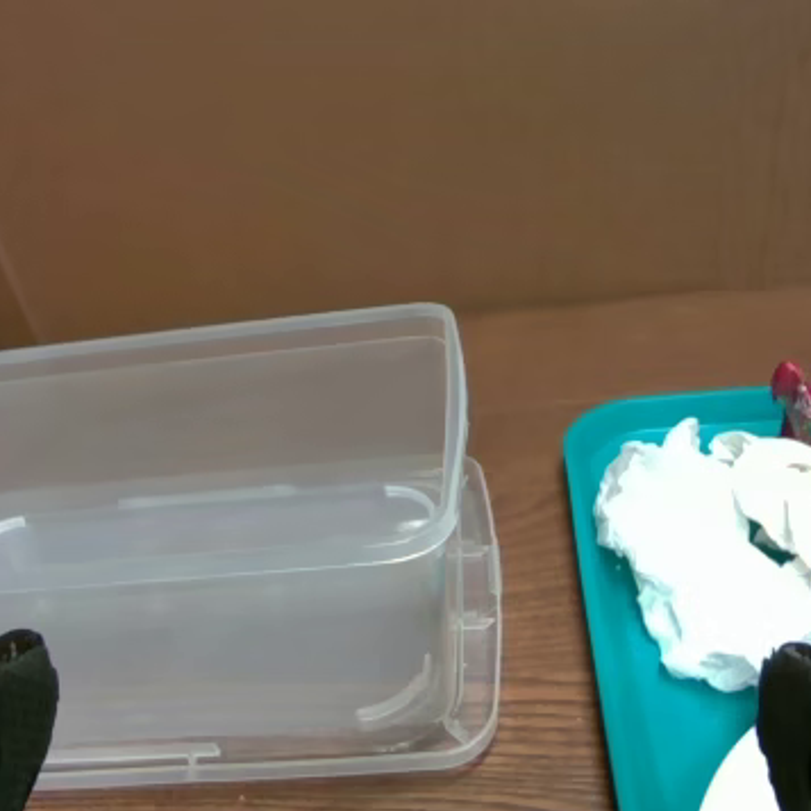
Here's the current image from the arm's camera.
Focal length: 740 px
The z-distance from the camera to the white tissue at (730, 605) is 0.280 metres.
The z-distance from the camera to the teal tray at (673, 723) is 0.262 metres.
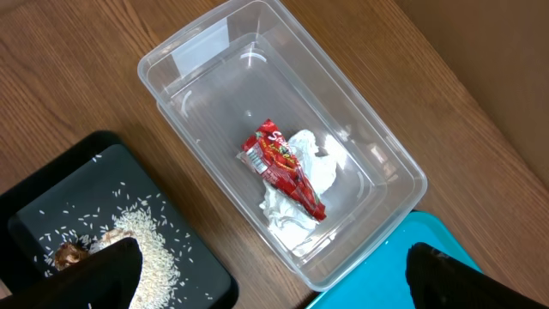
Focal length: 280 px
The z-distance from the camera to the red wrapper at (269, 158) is 0.337 metres.
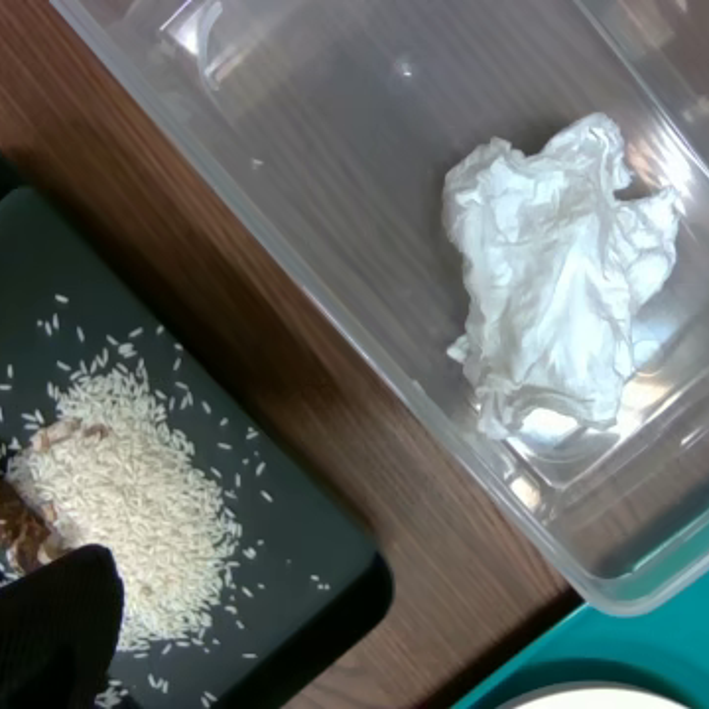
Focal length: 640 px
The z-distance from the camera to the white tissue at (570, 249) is 0.260 metres.
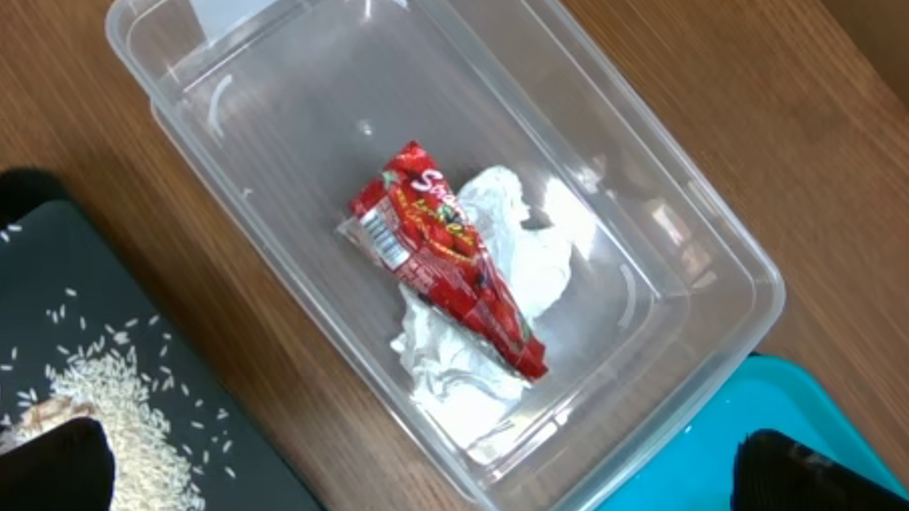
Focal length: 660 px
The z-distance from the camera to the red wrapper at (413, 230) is 0.337 metres.
